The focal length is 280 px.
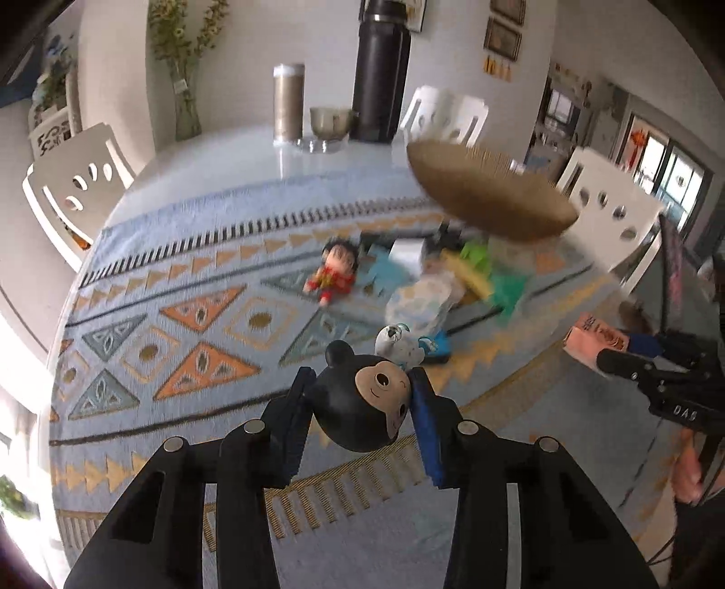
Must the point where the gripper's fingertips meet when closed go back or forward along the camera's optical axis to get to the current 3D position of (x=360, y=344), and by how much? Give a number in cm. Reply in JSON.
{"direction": "forward", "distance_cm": 6.9}

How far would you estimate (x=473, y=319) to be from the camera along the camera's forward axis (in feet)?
0.743

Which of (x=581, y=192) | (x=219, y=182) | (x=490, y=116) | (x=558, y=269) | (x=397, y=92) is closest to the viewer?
(x=558, y=269)

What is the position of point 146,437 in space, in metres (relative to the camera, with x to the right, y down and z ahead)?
(-0.140, 0.089, 0.127)

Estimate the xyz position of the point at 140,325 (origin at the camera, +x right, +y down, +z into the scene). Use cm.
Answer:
(-18.8, 2.0, 18.5)

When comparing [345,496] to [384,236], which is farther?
[384,236]

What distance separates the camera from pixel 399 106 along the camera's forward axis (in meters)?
0.516

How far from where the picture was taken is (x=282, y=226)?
0.970 feet

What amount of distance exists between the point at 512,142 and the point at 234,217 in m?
1.646

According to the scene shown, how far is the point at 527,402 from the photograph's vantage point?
6.81 inches

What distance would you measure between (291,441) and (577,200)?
34.72 inches

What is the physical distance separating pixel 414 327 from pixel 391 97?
0.561 m

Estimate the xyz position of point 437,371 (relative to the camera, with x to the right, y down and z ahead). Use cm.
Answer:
(5.6, 4.9, 18.9)

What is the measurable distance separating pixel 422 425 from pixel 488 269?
0.204m

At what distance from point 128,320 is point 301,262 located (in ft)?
0.576

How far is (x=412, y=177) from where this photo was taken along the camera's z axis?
0.438 metres

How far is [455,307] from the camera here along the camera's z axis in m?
0.234

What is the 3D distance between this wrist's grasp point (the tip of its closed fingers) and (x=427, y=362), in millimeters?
78

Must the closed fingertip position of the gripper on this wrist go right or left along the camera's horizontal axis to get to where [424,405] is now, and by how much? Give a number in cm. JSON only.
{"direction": "right", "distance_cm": 2.3}

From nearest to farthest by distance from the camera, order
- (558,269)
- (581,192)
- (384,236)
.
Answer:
1. (384,236)
2. (558,269)
3. (581,192)

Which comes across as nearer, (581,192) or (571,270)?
(571,270)

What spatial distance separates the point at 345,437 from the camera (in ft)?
0.312

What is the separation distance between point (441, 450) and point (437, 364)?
127 mm

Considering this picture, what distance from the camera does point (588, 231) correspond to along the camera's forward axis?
1.822 ft

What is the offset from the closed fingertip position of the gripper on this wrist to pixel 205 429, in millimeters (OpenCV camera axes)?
(-96, 44, 11)

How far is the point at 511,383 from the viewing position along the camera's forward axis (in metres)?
0.185

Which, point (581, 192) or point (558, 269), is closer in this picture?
point (558, 269)
